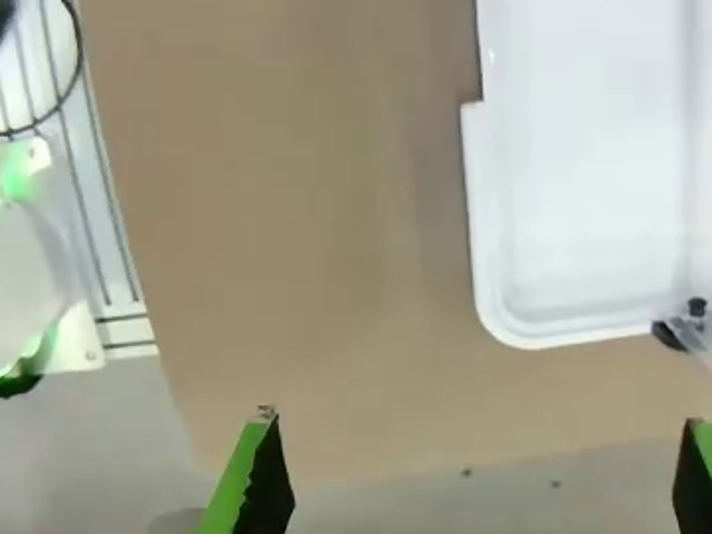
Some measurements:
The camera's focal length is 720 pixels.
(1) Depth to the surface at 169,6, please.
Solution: Somewhere near 43.3 centimeters.
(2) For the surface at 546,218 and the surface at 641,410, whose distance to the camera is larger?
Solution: It's the surface at 641,410.
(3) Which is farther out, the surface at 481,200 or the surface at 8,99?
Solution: Looks like the surface at 8,99.
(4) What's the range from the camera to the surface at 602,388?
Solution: About 54.2 centimeters.
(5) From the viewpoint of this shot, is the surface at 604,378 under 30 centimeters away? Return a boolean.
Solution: false
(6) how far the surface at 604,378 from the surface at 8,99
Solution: Close to 57.5 centimeters.
